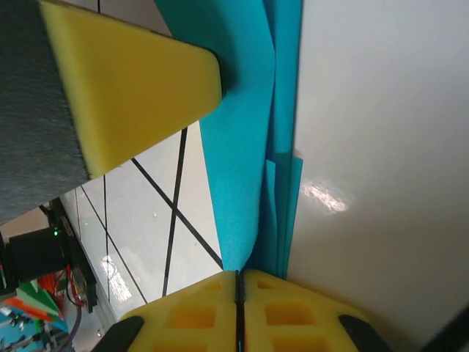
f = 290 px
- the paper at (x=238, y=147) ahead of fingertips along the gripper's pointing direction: 1.3 centimeters
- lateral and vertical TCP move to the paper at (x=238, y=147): 0.1 centimeters left, 4.3 centimeters up
